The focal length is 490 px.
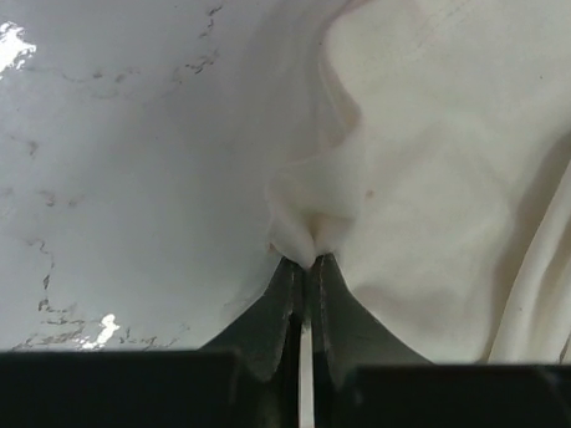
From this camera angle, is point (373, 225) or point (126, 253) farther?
point (373, 225)

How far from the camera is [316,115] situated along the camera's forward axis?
5.49 inches

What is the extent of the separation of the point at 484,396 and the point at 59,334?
0.424 ft

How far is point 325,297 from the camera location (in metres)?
0.105

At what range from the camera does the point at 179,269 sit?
14.1 centimetres

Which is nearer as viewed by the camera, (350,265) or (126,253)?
(126,253)

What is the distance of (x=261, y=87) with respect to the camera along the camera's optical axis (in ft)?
0.431

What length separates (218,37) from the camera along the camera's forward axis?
0.124m

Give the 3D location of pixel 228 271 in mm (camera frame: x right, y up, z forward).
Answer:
(-17, -17, 146)

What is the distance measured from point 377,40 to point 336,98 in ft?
0.066

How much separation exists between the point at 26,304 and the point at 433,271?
127 millimetres

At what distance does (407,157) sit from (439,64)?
0.098 ft

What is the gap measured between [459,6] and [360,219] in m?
0.071

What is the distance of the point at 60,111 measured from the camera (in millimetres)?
118

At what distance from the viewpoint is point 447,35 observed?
5.63 inches

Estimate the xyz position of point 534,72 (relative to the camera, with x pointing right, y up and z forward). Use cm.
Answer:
(8.5, 4.8, 16.0)

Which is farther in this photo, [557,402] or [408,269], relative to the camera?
[408,269]

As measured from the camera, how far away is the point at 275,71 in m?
0.131

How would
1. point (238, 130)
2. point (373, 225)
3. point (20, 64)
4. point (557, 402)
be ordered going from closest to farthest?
point (557, 402) < point (20, 64) < point (238, 130) < point (373, 225)

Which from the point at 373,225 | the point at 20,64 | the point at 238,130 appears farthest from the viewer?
the point at 373,225

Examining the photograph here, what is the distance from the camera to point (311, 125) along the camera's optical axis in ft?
0.459

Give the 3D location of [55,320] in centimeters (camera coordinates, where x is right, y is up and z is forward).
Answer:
(-6.2, -2.8, 13.4)

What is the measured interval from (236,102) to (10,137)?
0.179ft
